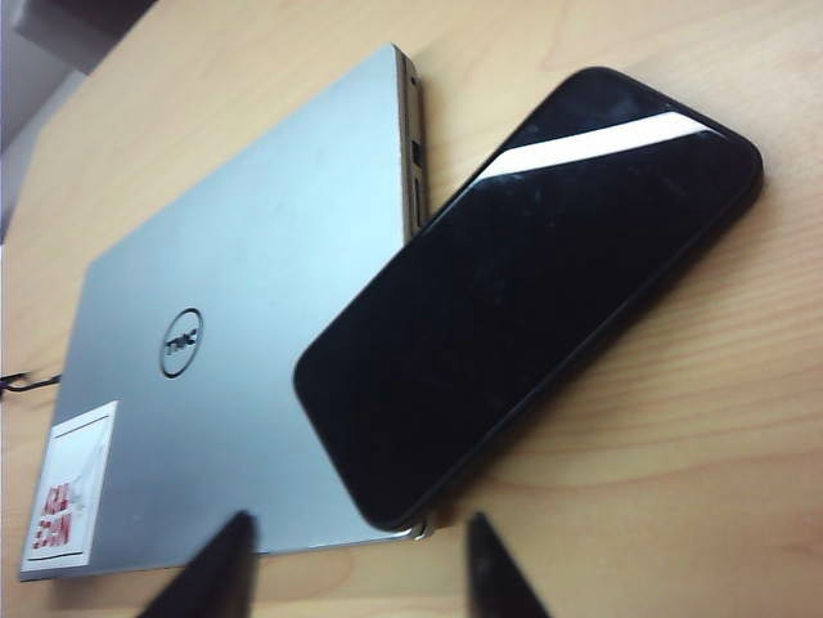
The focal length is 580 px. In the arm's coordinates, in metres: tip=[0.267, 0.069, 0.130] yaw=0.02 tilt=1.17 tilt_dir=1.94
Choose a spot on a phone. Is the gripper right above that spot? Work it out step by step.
Phone: at (527, 285)
Where the gripper would land: (610, 578)
Error right in the picture: about -0.004 m
Error up in the picture: about 0.084 m
Picture right, in the arm's axes = (cos(yaw), sin(yaw)) = (cos(0.02), sin(0.02)) = (1.000, 0.020)
Picture up, in the arm's axes = (-sin(yaw), cos(yaw)) = (-0.020, 1.000)
Move = error right * picture right + error up * picture up = -0.004 * (1.000, 0.020) + 0.084 * (-0.020, 1.000) = (-0.006, 0.084) m
Goal = tip + move = (0.267, 0.069) + (-0.006, 0.084) = (0.261, 0.153) m
Length of the move = sqrt((-0.006)^2 + 0.084^2) = 0.084 m
Lined up (within 0.02 m)? 0.084 >= 0.02, so no
